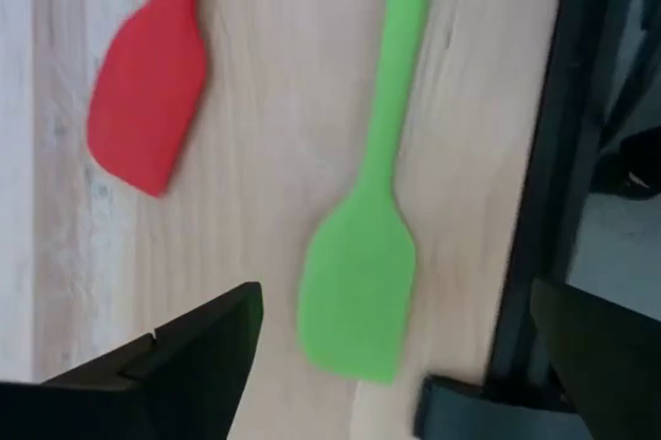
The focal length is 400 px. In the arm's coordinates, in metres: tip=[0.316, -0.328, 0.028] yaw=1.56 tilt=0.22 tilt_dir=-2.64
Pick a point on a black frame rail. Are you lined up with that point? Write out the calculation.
Black frame rail: at (550, 183)
Spot straight below the gripper: (395, 275)
Error right in the image ≈ 0.045 m
Error up in the image ≈ 0.028 m
Image right, in the arm's axes = (cos(yaw), sin(yaw)) = (cos(1.56), sin(1.56)) = (0.011, 1.000)
Image up, in the arm's axes = (-sin(yaw), cos(yaw)) = (-1.000, 0.011)
Move = error right · image right + error up · image up = 0.045 · (0.011, 1.000) + 0.028 · (-1.000, 0.011) = (-0.028, 0.045) m
Target = tip + move = (0.316, -0.328) + (-0.028, 0.045) = (0.288, -0.283) m
Distance to move = √((-0.028)² + 0.045²) = 0.053 m
Lined up (within 0.02 m)? 0.053 ≥ 0.02, so no
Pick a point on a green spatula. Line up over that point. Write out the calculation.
Green spatula: at (356, 281)
Spot straight below the gripper: (395, 275)
Error right in the image ≈ -0.013 m
Error up in the image ≈ -0.003 m
Image right, in the arm's axes = (cos(yaw), sin(yaw)) = (cos(1.56), sin(1.56)) = (0.011, 1.000)
Image up, in the arm's axes = (-sin(yaw), cos(yaw)) = (-1.000, 0.011)
Move = error right · image right + error up · image up = -0.013 · (0.011, 1.000) + (-0.003) · (-1.000, 0.011) = (0.003, -0.013) m
Target = tip + move = (0.316, -0.328) + (0.003, -0.013) = (0.319, -0.341) m
Distance to move = √(0.003² + (-0.013)²) = 0.013 m
Lined up to begin with (within 0.02 m)? 0.013 < 0.02, so yes
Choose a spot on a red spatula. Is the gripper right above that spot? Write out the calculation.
Red spatula: at (146, 99)
Spot straight below the gripper: (395, 275)
Error right in the image ≈ -0.085 m
Error up in the image ≈ 0.057 m
Image right, in the arm's axes = (cos(yaw), sin(yaw)) = (cos(1.56), sin(1.56)) = (0.011, 1.000)
Image up, in the arm's axes = (-sin(yaw), cos(yaw)) = (-1.000, 0.011)
Move = error right · image right + error up · image up = -0.085 · (0.011, 1.000) + 0.057 · (-1.000, 0.011) = (-0.058, -0.084) m
Target = tip + move = (0.316, -0.328) + (-0.058, -0.084) = (0.258, -0.412) m
Distance to move = √((-0.058)² + (-0.084)²) = 0.102 m
Lined up (within 0.02 m)? 0.102 ≥ 0.02, so no
